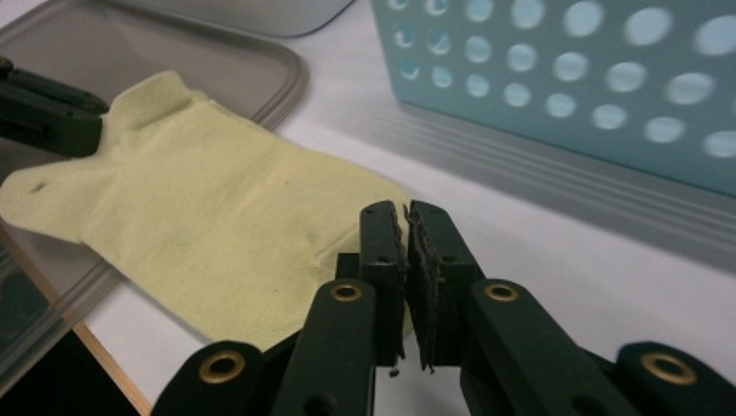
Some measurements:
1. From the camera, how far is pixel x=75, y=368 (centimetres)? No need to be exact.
approximately 13cm
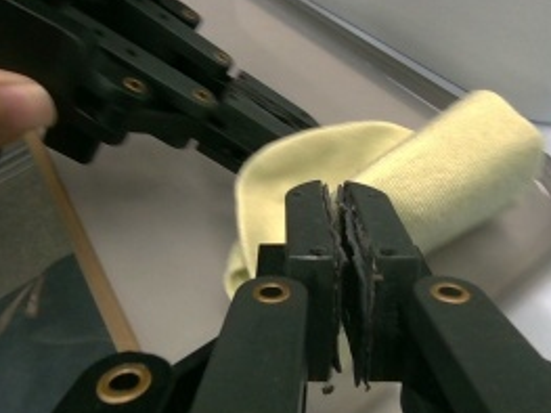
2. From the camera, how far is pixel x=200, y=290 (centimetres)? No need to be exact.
approximately 17cm
